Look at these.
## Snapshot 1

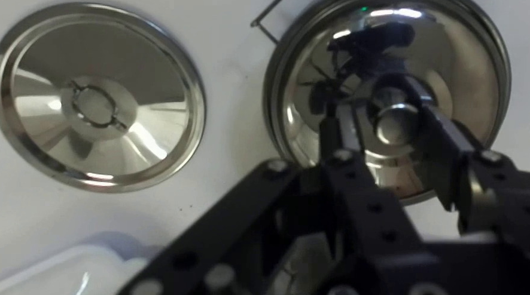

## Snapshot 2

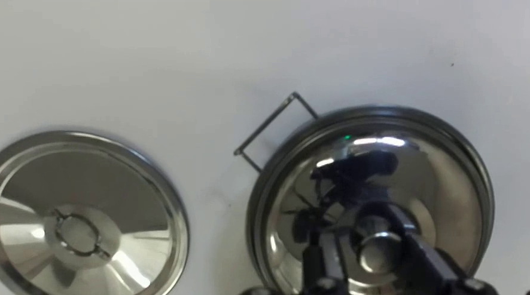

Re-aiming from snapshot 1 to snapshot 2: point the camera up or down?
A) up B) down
A)
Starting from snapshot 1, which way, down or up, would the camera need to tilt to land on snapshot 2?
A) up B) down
A)
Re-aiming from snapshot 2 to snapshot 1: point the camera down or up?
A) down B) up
A)
